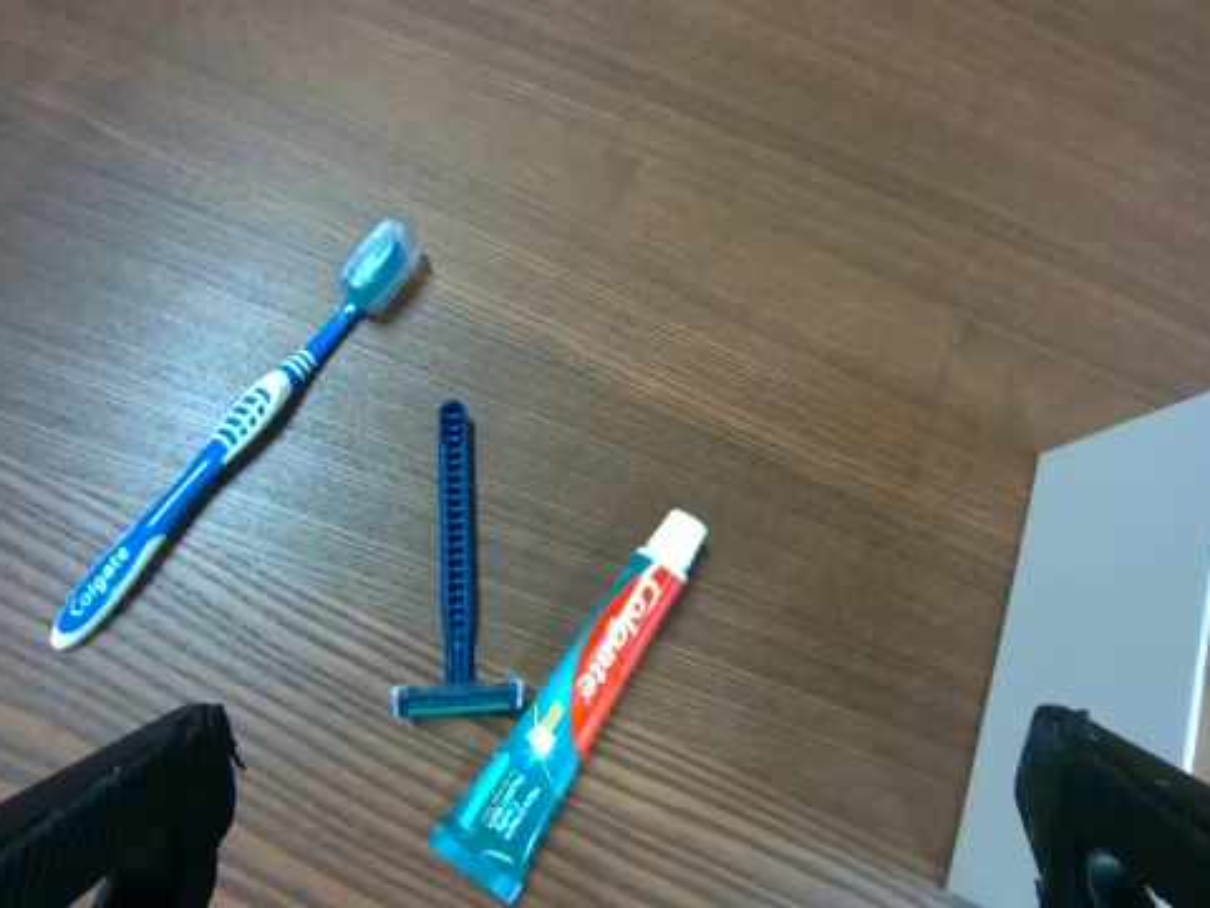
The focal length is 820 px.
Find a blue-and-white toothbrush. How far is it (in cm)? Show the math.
Position in the image: (381, 266)
Endpoints: (66, 647), (410, 231)
Span in the image = sqrt((410 - 66)^2 + (647 - 231)^2) = 540 px
Actual span ≈ 18.7 cm
Depth = focal length * actual span / span in the image = 820 * 18.7 / 540 = 28.4 cm
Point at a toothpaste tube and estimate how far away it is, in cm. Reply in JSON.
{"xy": [487, 836], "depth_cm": 27.3}
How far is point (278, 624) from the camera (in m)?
0.29
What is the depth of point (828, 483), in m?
0.34
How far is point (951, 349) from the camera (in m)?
0.36
